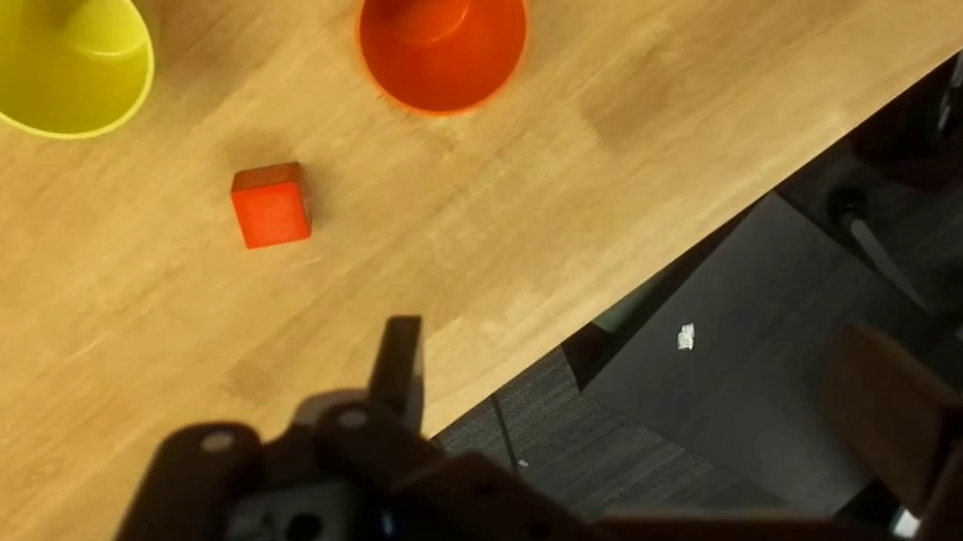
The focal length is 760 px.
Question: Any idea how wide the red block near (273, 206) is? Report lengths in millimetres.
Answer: ~38 mm.

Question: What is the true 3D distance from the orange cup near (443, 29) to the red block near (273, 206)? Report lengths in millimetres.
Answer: ~135 mm.

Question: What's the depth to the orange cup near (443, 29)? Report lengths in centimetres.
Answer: ~41.2 cm.

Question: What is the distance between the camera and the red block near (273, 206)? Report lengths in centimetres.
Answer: ~41.8 cm.

